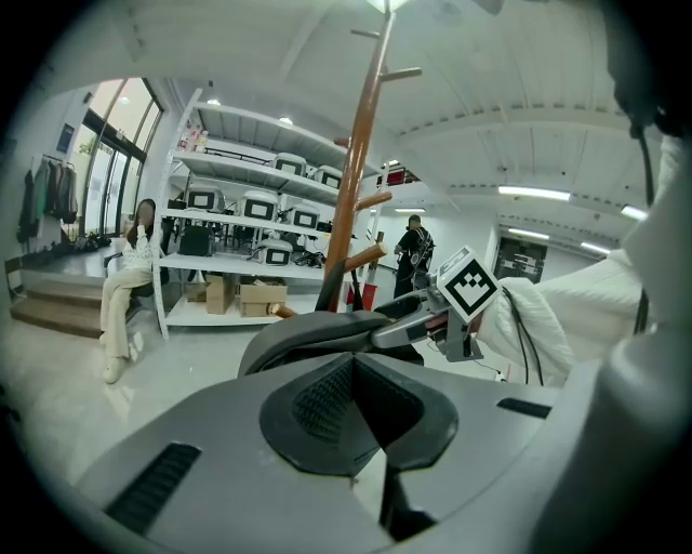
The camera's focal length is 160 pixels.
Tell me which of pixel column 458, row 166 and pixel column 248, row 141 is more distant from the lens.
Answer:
Pixel column 458, row 166
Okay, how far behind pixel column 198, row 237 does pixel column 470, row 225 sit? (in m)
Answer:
2.6 metres
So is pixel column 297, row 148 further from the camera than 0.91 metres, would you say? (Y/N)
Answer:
Y
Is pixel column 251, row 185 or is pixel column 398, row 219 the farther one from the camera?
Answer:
Pixel column 398, row 219
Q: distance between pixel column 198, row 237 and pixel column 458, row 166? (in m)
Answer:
3.8 metres
